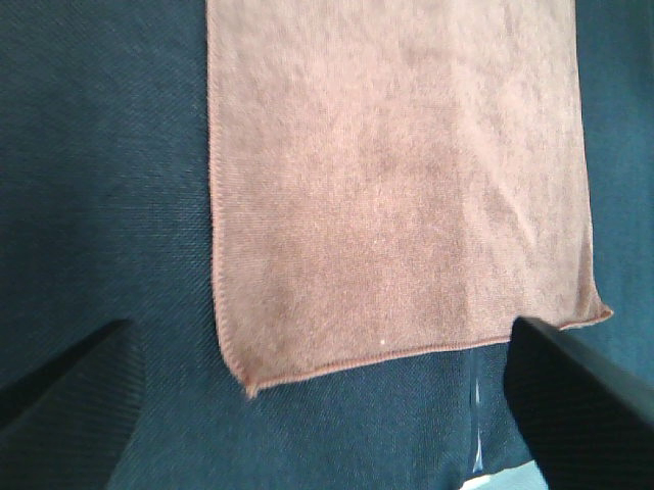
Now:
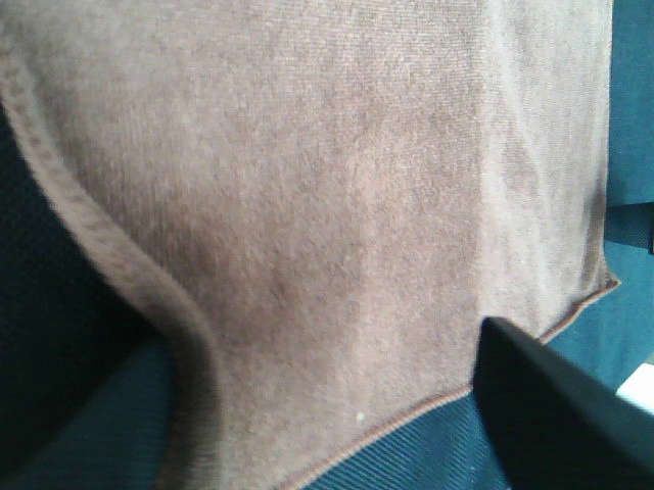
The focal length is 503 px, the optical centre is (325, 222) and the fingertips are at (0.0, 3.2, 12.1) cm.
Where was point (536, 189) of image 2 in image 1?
[517, 224]
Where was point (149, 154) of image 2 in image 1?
[270, 168]
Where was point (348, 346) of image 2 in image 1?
[373, 295]
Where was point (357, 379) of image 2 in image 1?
[379, 318]
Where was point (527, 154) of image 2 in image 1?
[505, 198]
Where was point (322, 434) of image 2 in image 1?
[356, 342]
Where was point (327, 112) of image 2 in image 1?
[362, 159]
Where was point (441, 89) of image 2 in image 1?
[433, 151]
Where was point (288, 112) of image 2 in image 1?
[340, 157]
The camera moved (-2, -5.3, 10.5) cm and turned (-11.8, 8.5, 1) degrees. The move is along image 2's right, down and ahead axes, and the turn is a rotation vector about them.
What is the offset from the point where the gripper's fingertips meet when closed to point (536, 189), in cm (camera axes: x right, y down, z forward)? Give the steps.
In image 1: (517, 224)
Lens distortion: small
With the camera's turn undone = (517, 224) rotated by (11.8, -8.5, -1) degrees = (437, 118)
Parallax in x = 437 - 536 = -99 px
Pixels from centre = 437 - 325 = 112 px
Depth = (focal length * move right - pixels from centre * move ahead) / parallax = (503 * (-2) - 112 * 10.5) / (-99) = (-1006 - 1176) / (-99) = -2182 / (-99) = 22.0 cm
Right of the camera = (x - centre x) * depth / focal length = (536 - 325) * 22.0 / 503 = 9.2 cm
Down from the camera = (y - centre y) * depth / focal length = (189 - 222) * 22.0 / 503 = -1.4 cm
Offset = (right, down, depth) - fingertips = (9.2, -1.4, 22.0) - (0.0, 3.2, 12.1) = (9.2, -4.6, 9.9) cm
Between the fingers? no
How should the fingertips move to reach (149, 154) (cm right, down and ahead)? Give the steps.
In image 1: (270, 168)
Lens distortion: small
With the camera's turn undone = (270, 168) rotated by (11.8, -8.5, -1) degrees = (186, 58)
Parallax in y = 58 - 154 = -96 px
Pixels from centre = 58 - 222 = -164 px
Depth = (focal length * move down - pixels from centre * move ahead) / parallax = (503 * (-5.3) - (-164) * 10.5) / (-96) = (-2665.9 - (-1722)) / (-96) = -943.9 / (-96) = 9.8 cm
Right of the camera = (x - centre x) * depth / focal length = (149 - 325) * 9.8 / 503 = -3.4 cm
Down from the camera = (y - centre y) * depth / focal length = (154 - 222) * 9.8 / 503 = -1.3 cm
Offset = (right, down, depth) - fingertips = (-3.4, -1.3, 9.8) - (0.0, 3.2, 12.1) = (-3.4, -4.5, -2.3) cm
Between the fingers? no
